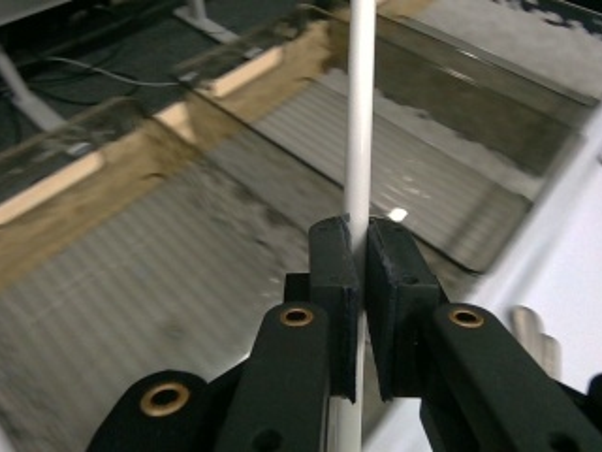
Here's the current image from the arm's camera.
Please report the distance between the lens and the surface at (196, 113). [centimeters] 32.7 centimeters
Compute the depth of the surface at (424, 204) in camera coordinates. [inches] 13.0 inches
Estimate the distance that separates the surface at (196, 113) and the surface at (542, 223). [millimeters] 291 millimeters
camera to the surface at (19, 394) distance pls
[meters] 0.219 meters
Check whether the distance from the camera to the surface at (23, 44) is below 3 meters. Yes
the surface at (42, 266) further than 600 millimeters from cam No
